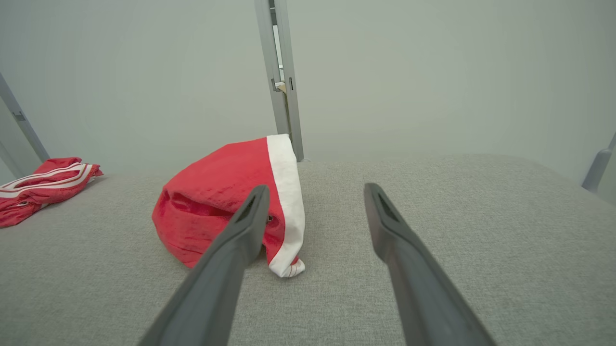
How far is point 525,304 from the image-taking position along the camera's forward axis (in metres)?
0.19

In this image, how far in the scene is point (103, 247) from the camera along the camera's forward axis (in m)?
0.30

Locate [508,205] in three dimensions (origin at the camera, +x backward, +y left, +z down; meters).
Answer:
(-0.302, -0.261, 0.044)

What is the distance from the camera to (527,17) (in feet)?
1.80

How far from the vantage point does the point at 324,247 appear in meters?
0.27

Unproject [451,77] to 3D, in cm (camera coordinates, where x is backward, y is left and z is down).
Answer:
(-63.7, -38.9, -25.6)

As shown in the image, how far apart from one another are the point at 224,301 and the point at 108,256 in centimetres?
32.2

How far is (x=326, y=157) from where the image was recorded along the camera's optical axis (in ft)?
2.61

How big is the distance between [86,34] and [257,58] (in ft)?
1.76

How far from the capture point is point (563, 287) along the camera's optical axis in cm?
19.9

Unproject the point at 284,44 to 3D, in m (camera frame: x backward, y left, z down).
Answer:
(-0.649, 0.064, -0.349)

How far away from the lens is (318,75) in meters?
0.68

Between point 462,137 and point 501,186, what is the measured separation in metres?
0.42

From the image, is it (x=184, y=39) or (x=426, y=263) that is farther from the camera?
(x=184, y=39)

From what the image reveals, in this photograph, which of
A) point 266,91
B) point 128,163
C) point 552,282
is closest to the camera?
point 552,282

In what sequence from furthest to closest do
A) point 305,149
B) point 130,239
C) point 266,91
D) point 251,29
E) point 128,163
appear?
point 128,163
point 305,149
point 266,91
point 251,29
point 130,239

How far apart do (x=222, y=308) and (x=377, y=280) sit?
7.78 inches

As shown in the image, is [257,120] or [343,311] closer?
[343,311]

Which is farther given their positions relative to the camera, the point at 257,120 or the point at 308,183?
the point at 257,120

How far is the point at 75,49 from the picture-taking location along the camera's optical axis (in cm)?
70.5

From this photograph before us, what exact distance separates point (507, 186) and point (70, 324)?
1.818 ft

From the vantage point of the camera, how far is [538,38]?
1.861ft
